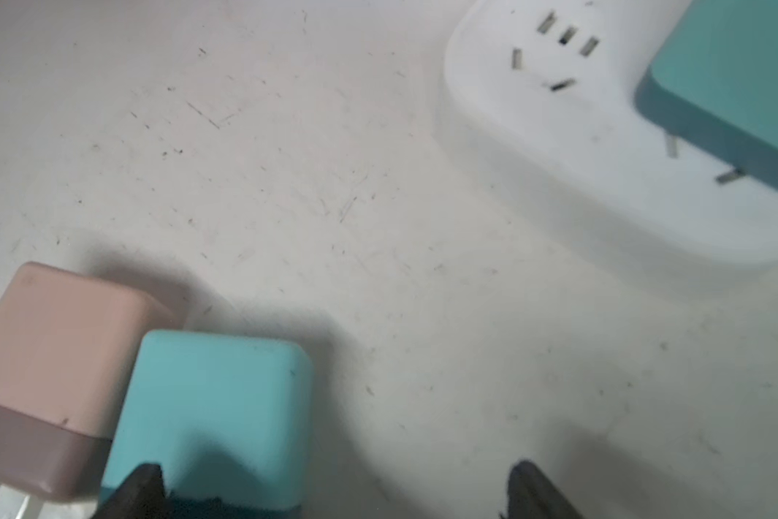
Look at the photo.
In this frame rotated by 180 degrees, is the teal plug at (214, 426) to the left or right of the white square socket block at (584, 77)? right
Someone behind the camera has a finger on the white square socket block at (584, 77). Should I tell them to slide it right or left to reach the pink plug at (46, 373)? left
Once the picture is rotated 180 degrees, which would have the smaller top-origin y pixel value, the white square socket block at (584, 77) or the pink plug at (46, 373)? the pink plug
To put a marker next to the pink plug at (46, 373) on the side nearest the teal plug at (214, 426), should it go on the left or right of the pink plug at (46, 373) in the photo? right
